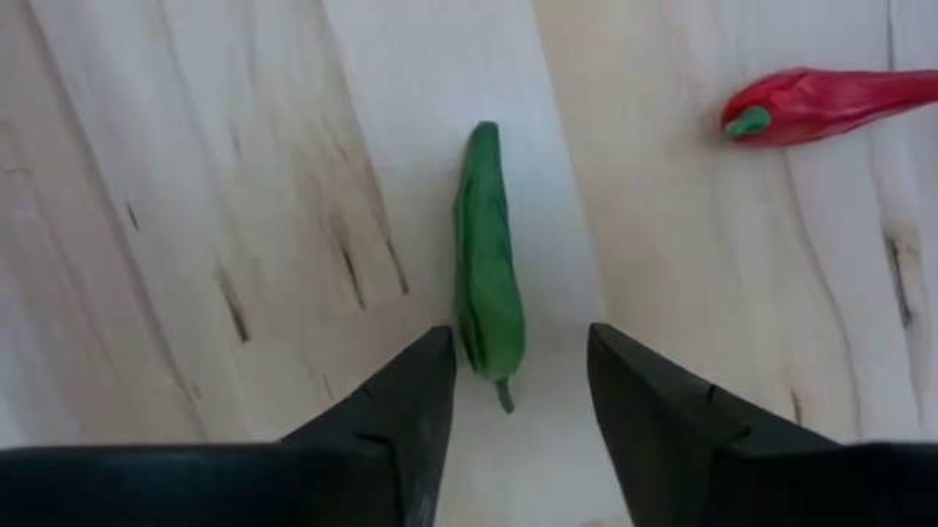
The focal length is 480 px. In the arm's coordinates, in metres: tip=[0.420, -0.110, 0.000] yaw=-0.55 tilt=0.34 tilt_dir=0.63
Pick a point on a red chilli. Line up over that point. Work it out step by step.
Red chilli: at (828, 100)
Spot straight below the gripper: (520, 347)
Gap right in the picture ≈ 0.068 m
Gap up in the picture ≈ 0.056 m
Picture right, in the arm's axes = (cos(yaw), sin(yaw)) = (cos(-0.55), sin(-0.55)) = (0.853, -0.523)
Picture up, in the arm's axes = (-sin(yaw), cos(yaw)) = (0.523, 0.853)
Move = gap right * picture right + gap up * picture up = 0.068 * (0.853, -0.523) + 0.056 * (0.523, 0.853) = (0.087, 0.012) m
Goal = tip + move = (0.420, -0.110) + (0.087, 0.012) = (0.507, -0.098) m
Length of the move = sqrt(0.087^2 + 0.012^2) = 0.088 m
Lined up already (within 0.02 m)? 0.088 >= 0.02, so no
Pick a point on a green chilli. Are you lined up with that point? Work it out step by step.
Green chilli: at (491, 299)
Spot straight below the gripper: (520, 347)
Gap right in the picture ≈ -0.008 m
Gap up in the picture ≈ 0.013 m
Picture right, in the arm's axes = (cos(yaw), sin(yaw)) = (cos(-0.55), sin(-0.55)) = (0.853, -0.523)
Picture up, in the arm's axes = (-sin(yaw), cos(yaw)) = (0.523, 0.853)
Move = gap right * picture right + gap up * picture up = -0.008 * (0.853, -0.523) + 0.013 * (0.523, 0.853) = (0.000, 0.015) m
Goal = tip + move = (0.420, -0.110) + (0.000, 0.015) = (0.420, -0.095) m
Length of the move = sqrt(0.000^2 + 0.015^2) = 0.015 m
Lined up (within 0.02 m)? 0.015 < 0.02, so yes
